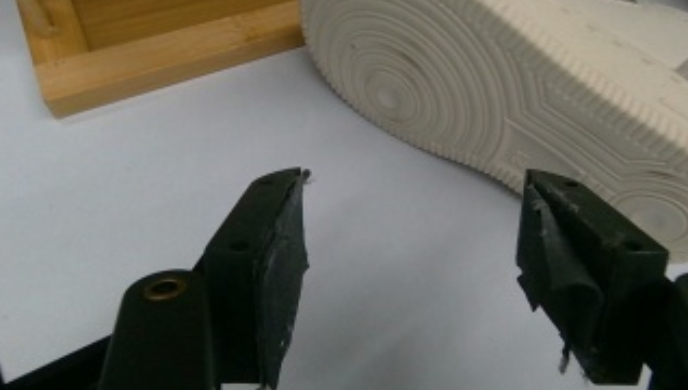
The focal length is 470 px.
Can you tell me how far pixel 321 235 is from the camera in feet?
0.531

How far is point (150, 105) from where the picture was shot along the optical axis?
189 mm

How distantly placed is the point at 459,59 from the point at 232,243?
95 mm

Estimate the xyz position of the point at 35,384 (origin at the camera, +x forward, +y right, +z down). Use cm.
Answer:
(6.4, -4.0, 2.5)

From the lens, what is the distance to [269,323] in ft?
0.253

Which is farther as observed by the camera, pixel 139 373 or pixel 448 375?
pixel 448 375

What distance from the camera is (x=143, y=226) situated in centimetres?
16.1

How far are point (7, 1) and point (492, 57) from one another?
216 mm

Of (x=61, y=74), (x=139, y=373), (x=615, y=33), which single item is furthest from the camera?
(x=61, y=74)

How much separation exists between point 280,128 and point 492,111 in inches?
3.24

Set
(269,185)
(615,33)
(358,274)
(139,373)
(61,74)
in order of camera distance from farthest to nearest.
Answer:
(61,74)
(358,274)
(615,33)
(269,185)
(139,373)

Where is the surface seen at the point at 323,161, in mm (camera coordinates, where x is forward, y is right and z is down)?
(178, -7, -13)

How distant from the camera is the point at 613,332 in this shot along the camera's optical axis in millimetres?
72

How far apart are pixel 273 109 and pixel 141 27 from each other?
0.071m

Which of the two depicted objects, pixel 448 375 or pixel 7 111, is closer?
pixel 448 375

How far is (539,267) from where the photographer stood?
87 millimetres

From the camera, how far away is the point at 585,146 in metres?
0.131

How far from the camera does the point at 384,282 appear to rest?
0.153 meters

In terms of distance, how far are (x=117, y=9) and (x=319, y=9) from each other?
10.4cm

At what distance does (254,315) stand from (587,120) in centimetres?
10.4

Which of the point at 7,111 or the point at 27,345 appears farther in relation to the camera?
the point at 7,111

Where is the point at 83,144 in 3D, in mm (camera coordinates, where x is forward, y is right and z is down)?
(177, -95, -19)

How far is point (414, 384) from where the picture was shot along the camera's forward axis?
0.137m
